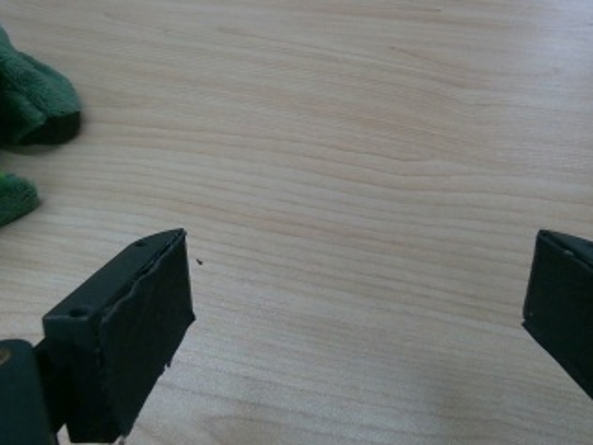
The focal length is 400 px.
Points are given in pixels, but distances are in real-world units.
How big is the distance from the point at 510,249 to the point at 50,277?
17.1 cm

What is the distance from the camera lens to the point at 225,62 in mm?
242

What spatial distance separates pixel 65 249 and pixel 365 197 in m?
0.12

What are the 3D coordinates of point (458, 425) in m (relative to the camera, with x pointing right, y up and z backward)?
(0.046, -0.058, -0.111)

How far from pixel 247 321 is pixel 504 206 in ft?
0.36

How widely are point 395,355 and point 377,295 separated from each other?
2.1 cm

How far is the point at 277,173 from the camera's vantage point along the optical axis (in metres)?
0.18

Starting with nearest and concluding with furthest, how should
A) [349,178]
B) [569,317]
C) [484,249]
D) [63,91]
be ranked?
[569,317], [484,249], [349,178], [63,91]

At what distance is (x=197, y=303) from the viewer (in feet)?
0.47

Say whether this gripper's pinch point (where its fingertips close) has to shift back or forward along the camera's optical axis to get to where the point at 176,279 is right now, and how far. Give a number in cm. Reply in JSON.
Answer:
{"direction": "back", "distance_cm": 2.2}

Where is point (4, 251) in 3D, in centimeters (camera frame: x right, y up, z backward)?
(-11.4, -1.1, -16.4)

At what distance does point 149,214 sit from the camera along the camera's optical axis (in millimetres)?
171

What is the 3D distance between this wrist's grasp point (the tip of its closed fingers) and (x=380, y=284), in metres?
0.04

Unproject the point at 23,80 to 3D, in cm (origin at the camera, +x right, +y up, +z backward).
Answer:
(-12.3, 6.4, -18.8)

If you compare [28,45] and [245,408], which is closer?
[245,408]

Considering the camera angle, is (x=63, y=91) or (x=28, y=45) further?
(x=28, y=45)

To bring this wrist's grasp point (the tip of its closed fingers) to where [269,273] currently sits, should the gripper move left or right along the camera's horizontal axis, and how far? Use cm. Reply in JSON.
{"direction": "left", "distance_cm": 2.6}

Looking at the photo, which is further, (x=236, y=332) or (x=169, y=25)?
(x=169, y=25)

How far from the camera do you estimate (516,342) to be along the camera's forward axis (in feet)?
0.41

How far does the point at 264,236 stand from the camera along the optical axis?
6.24 inches

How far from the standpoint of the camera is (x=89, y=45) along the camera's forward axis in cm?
26.7

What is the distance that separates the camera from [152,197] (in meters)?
0.18

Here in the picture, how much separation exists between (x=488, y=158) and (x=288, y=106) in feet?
0.33

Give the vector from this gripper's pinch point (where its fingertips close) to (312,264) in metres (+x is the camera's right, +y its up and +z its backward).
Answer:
(-0.010, -0.009, -0.037)

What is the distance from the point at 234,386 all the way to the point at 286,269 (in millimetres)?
44

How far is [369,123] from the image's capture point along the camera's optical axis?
19.6 cm

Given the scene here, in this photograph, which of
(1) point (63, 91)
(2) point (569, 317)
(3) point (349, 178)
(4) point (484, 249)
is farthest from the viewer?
(1) point (63, 91)
